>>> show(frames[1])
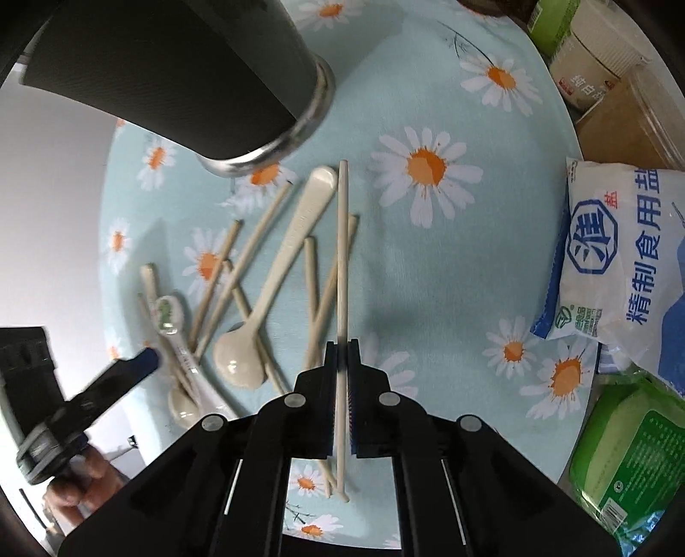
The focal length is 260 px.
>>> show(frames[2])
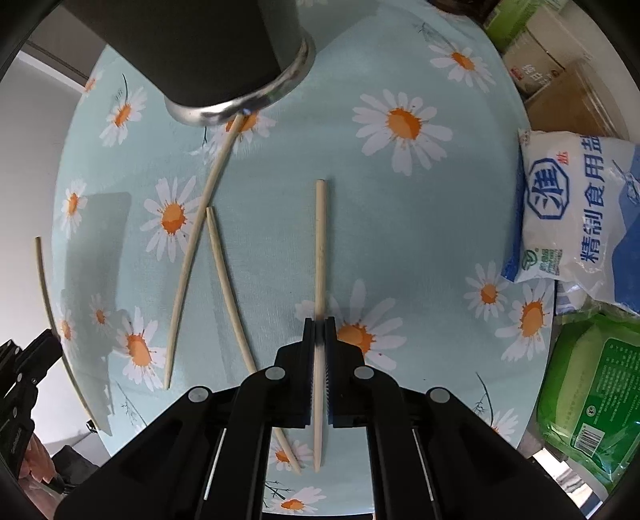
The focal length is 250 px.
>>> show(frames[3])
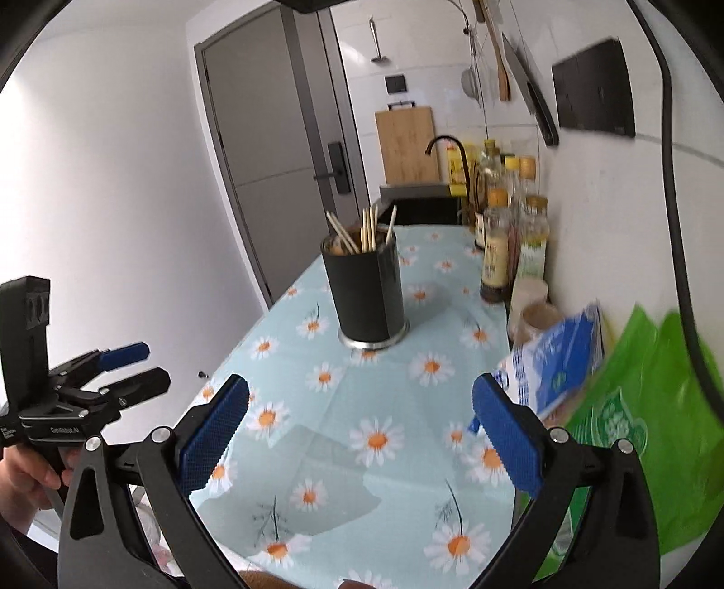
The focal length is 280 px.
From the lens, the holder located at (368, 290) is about 15 inches away.
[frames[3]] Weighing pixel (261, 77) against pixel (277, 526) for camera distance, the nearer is pixel (277, 526).
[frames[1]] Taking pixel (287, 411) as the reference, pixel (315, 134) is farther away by 3 inches.
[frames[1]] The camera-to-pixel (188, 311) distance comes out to 7 inches.
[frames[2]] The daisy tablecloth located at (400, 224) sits 5 inches from the camera.
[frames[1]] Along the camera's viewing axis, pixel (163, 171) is 7 inches out.
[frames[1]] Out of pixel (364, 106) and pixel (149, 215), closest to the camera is pixel (364, 106).
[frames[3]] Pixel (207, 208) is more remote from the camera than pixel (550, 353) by 50 inches.
